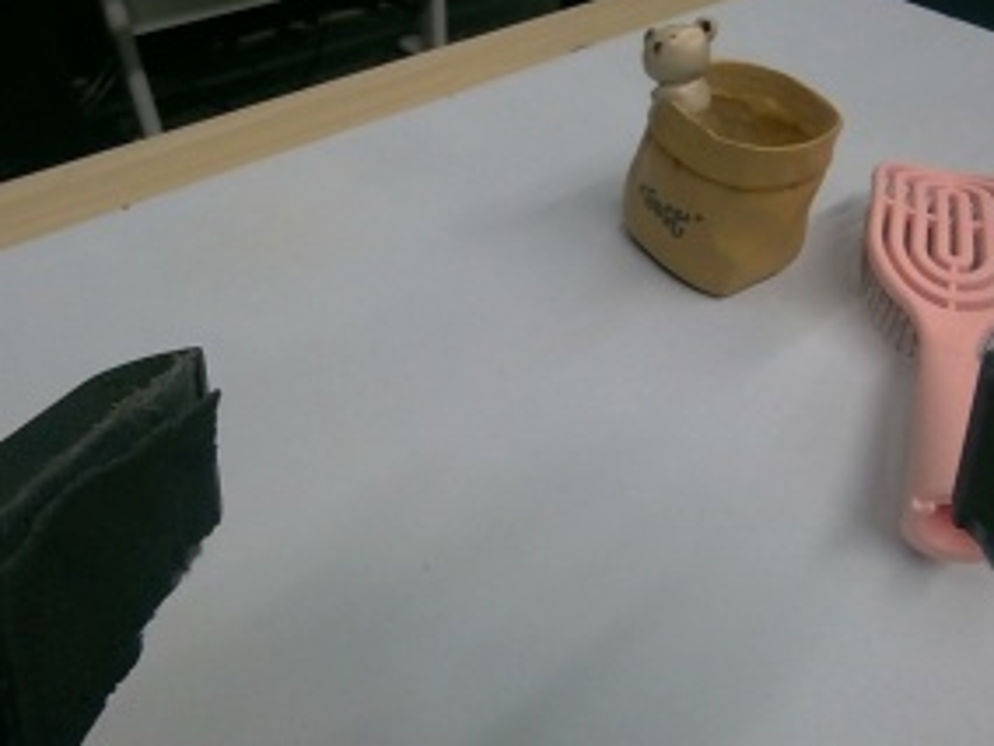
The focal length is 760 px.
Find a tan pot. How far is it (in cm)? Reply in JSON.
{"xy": [726, 173], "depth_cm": 29.8}
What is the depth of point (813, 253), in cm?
37.0
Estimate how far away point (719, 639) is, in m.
0.231
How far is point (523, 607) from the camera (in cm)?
23.6
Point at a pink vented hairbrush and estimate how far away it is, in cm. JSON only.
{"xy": [957, 236], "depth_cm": 33.2}
